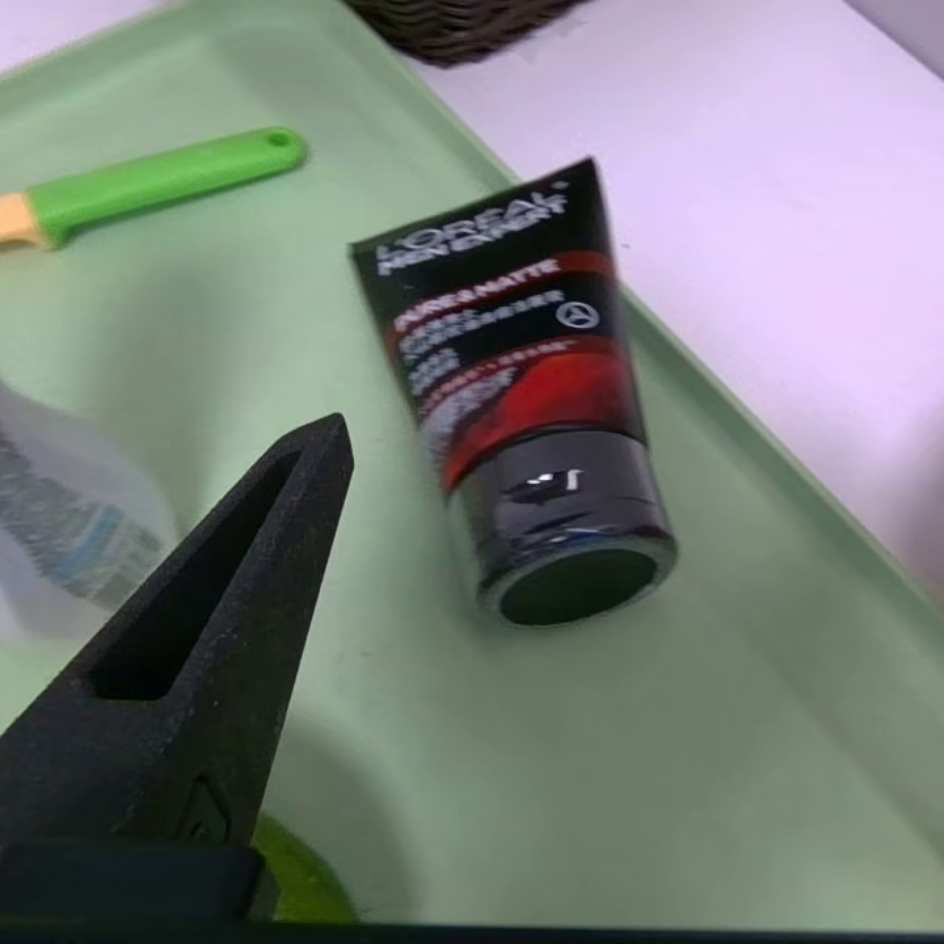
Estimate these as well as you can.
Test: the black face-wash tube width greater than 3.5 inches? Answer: no
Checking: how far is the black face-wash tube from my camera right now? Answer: 8.7 inches
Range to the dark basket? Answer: 11.0 inches
